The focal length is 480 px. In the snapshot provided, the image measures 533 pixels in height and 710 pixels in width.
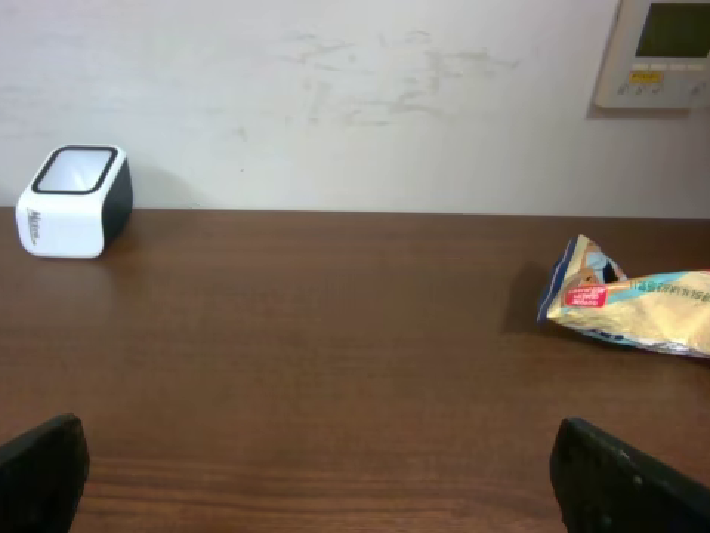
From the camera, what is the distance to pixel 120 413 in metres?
0.312

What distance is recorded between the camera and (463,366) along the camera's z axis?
380 millimetres

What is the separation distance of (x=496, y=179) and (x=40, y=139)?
577 millimetres

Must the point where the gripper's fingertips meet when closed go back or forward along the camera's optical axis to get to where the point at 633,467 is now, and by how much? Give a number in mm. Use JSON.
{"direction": "back", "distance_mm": 19}

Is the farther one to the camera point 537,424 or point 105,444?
point 537,424

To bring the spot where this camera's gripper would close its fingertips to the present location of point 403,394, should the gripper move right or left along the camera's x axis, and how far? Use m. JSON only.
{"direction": "right", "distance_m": 0.042}

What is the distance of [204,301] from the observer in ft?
1.428

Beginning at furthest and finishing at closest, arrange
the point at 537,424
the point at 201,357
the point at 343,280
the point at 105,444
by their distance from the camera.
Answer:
the point at 343,280 > the point at 201,357 > the point at 537,424 > the point at 105,444

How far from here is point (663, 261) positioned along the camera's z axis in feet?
1.846

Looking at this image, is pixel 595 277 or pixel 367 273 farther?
pixel 367 273

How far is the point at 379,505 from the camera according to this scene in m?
0.271

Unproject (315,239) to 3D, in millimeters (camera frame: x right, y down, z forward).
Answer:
(-47, -32, 560)

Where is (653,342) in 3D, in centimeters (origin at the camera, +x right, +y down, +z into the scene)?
(23.1, 5.9, 39.1)

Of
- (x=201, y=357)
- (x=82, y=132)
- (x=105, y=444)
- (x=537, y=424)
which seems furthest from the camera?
(x=82, y=132)

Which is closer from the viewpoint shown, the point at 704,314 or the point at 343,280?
the point at 704,314

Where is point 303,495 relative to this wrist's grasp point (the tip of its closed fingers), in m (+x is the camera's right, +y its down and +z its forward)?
(-0.022, 0.096, 0.178)

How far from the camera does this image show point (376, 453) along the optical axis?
0.988 ft

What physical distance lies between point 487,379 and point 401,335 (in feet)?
0.254

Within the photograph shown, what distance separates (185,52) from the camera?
53.3 cm

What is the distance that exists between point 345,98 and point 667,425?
0.445 metres

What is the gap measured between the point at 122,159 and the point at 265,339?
296 millimetres

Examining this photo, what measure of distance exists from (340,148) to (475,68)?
181mm

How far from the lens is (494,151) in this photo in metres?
0.617

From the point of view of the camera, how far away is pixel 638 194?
65.8cm

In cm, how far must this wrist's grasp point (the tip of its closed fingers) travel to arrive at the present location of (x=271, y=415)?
24.2

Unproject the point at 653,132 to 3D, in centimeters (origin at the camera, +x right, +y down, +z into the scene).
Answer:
(36.7, -16.6, 61.9)

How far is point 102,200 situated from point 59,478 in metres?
0.458
